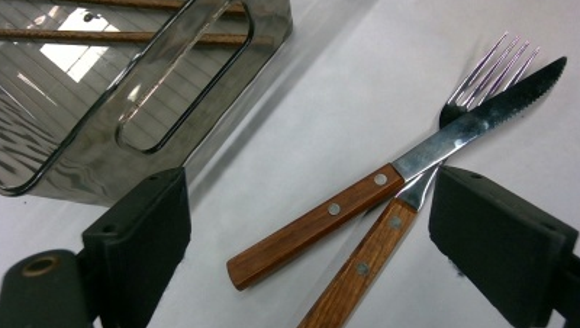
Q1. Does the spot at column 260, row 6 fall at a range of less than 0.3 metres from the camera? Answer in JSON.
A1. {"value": true}

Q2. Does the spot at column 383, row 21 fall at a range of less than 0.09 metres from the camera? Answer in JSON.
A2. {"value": false}

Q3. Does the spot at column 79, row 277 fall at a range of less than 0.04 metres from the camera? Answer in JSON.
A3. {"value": false}

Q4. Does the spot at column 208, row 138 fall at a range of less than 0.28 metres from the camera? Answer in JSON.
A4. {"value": true}

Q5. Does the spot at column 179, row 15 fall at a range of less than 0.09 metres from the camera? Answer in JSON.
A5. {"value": false}

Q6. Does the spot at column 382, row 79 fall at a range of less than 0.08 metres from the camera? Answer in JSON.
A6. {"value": false}

